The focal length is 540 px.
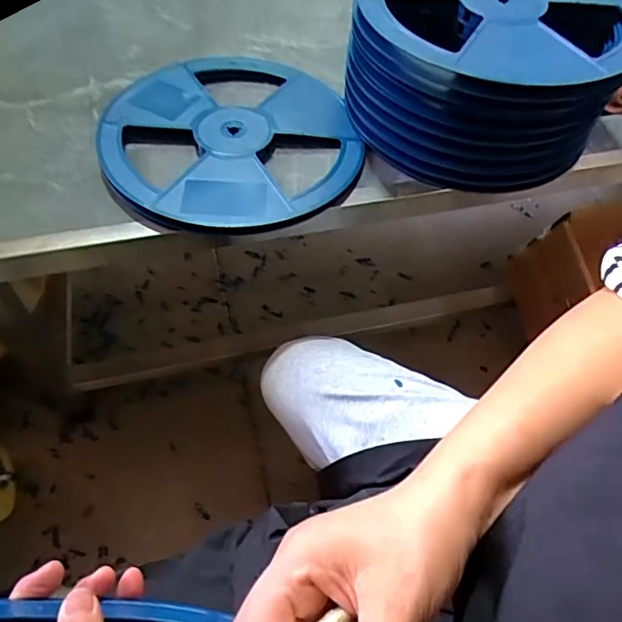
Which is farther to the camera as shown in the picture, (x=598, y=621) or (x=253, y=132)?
(x=253, y=132)

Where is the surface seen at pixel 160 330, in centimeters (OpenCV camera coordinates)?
(-28.7, 3.7, 102.4)

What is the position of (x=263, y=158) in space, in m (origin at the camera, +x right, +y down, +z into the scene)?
(-0.057, -0.181, 0.635)

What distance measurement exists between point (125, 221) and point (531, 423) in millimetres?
473

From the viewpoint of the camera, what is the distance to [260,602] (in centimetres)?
21.8

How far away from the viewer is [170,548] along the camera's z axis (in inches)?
31.98

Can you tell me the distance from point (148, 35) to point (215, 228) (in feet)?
1.47

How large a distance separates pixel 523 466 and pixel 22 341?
726 mm

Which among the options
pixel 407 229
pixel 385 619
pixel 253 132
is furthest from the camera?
pixel 407 229

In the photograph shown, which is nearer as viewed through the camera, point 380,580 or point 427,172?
point 380,580

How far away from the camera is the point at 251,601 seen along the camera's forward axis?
22.2 cm

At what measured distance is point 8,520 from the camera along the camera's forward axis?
0.82 metres

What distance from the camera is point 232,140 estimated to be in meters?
0.65

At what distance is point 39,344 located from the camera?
78.4 cm

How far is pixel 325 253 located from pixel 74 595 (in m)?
0.88

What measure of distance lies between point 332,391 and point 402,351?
459 millimetres

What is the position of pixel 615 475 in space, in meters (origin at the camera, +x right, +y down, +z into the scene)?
(0.122, 0.066, 0.215)

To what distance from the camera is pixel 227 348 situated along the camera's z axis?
0.88m

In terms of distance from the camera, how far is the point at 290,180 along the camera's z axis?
0.64m

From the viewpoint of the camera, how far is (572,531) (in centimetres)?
21.3

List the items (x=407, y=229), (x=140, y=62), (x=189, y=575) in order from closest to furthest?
(x=189, y=575), (x=140, y=62), (x=407, y=229)

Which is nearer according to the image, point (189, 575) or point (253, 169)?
point (189, 575)

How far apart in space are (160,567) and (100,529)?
414 millimetres
